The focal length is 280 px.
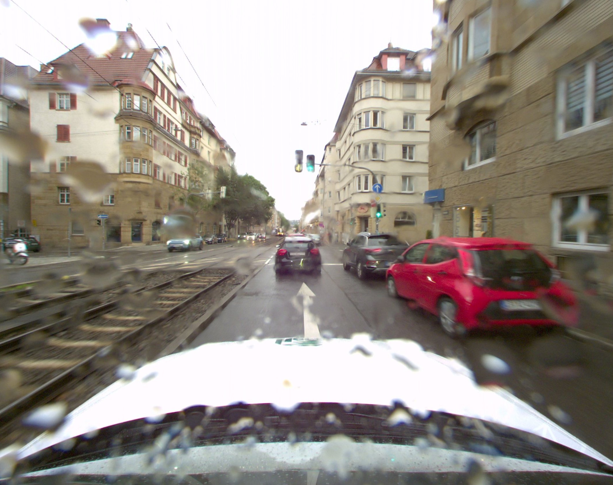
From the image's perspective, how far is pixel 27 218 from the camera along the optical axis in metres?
30.7

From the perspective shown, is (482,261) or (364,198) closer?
(482,261)

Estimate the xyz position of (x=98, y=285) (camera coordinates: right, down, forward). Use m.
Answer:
(-6.44, 1.32, 8.47)

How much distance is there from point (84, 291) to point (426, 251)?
823 cm

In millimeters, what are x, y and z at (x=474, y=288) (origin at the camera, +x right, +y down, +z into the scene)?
(2327, 621, 4045)

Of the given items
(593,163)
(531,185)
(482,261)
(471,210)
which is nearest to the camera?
(482,261)

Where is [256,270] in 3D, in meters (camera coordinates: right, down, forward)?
(-2.03, 1.08, 11.34)

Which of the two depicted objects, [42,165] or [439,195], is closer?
[439,195]

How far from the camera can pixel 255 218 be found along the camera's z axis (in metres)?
72.4

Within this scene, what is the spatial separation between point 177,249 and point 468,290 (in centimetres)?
2271

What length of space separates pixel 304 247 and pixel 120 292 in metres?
5.88

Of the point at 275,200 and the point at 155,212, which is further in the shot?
the point at 275,200

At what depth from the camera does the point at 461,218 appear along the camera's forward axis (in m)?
12.2

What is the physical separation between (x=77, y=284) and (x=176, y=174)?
105 ft

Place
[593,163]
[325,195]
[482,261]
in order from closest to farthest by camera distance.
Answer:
[482,261], [593,163], [325,195]

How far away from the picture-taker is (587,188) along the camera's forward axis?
6.87 metres

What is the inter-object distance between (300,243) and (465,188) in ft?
22.8

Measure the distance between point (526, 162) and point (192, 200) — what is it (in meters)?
32.7

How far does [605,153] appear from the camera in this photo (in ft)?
20.8

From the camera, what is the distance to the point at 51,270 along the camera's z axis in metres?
10.7

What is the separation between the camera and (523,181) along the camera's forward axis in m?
8.51

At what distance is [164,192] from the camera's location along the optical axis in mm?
33697

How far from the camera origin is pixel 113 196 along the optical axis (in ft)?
92.5
